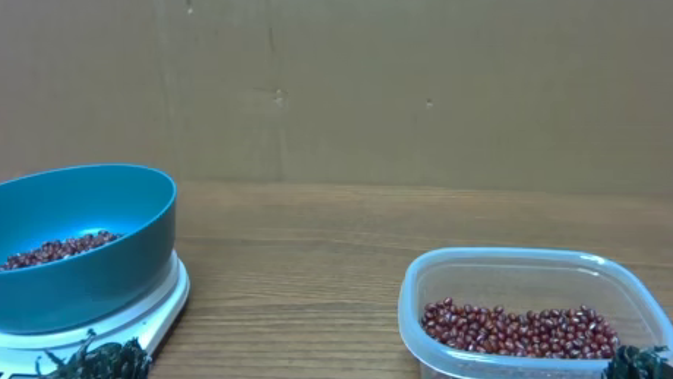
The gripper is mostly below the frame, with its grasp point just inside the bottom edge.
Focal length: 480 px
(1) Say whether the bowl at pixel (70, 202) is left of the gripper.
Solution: yes
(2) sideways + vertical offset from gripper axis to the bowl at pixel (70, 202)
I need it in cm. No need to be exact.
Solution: left: 27 cm, down: 11 cm
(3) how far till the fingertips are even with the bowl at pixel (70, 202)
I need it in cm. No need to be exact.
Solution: approximately 30 cm
